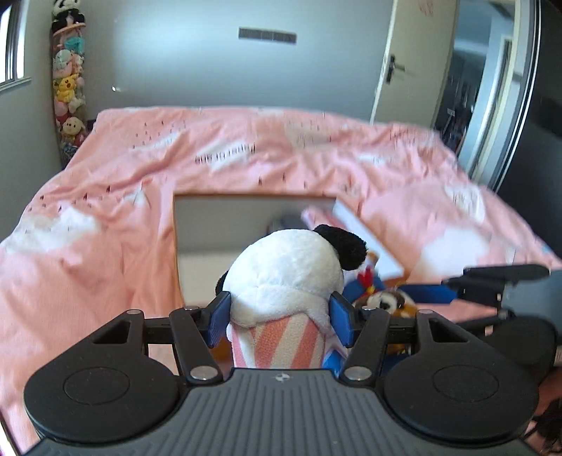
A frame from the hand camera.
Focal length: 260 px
How much larger is the depth of the spot at pixel (228, 79) than that of the spot at pixel (334, 123)?
a) 1.0 feet
b) 1.8 feet
b
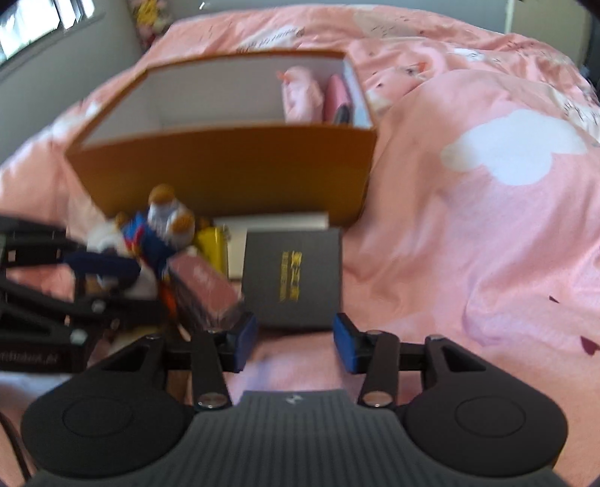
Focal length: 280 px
How much larger is the depth of the spot at pixel (346, 218) than that of the spot at pixel (515, 286)?
a) 0.4 feet
b) 0.1 feet
c) 0.3 feet
d) 0.2 feet
a
